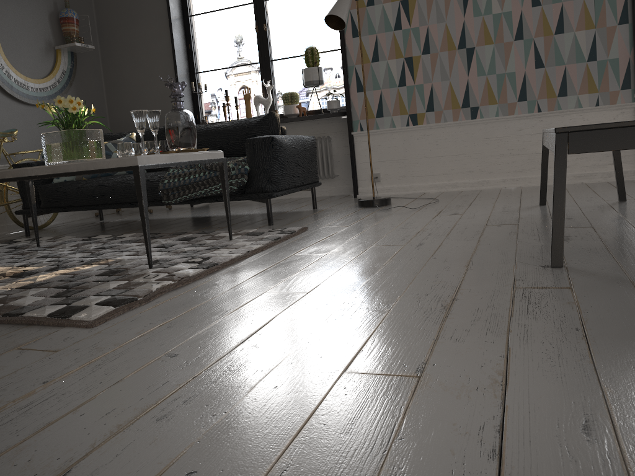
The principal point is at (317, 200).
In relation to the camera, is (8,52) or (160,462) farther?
(8,52)

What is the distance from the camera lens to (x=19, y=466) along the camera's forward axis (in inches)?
34.5

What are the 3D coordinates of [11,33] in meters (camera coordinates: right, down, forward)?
(-2.75, -1.50, 4.92)

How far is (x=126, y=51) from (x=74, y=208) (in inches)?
93.4

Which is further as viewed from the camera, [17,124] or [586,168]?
[17,124]

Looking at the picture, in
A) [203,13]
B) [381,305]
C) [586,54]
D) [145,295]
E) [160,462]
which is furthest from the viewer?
[203,13]

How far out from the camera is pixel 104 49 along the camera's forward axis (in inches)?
232

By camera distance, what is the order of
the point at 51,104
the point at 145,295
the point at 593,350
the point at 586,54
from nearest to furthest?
the point at 593,350 < the point at 145,295 < the point at 51,104 < the point at 586,54

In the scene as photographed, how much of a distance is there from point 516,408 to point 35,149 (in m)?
5.18

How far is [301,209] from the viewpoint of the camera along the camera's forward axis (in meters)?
4.41

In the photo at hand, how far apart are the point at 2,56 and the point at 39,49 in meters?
0.46

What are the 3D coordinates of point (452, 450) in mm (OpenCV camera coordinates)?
(199, 366, 804)

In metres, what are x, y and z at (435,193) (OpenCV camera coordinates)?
(1.01, -0.06, 4.67)

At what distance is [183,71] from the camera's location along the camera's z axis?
568cm

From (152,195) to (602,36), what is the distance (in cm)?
359

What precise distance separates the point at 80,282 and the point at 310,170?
2157 millimetres

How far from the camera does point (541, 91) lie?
4436 millimetres

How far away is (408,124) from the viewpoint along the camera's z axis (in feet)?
15.9

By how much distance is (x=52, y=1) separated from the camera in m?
5.37

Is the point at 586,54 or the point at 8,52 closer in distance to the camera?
the point at 586,54

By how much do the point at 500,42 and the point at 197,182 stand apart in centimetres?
272

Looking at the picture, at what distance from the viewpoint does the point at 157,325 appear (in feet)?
5.15

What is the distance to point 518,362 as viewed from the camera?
3.58ft
